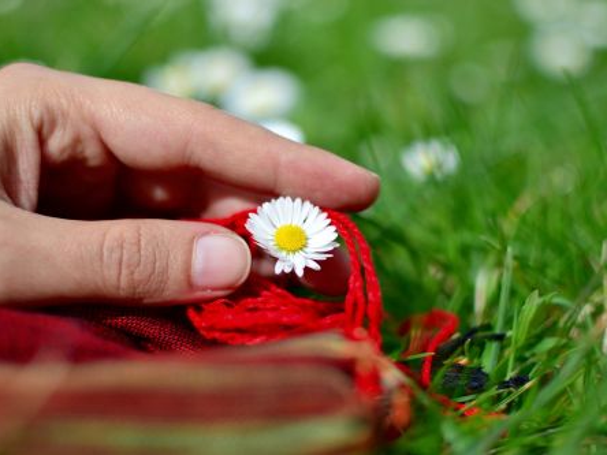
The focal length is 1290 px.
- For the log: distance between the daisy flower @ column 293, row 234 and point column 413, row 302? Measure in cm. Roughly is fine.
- 7cm.
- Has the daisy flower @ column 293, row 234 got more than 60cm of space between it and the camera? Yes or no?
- No.
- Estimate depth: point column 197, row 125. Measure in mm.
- 337mm.
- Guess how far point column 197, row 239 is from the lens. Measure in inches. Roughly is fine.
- 12in.
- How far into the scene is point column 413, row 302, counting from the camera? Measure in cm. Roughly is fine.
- 37cm.
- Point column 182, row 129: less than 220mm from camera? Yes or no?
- No.
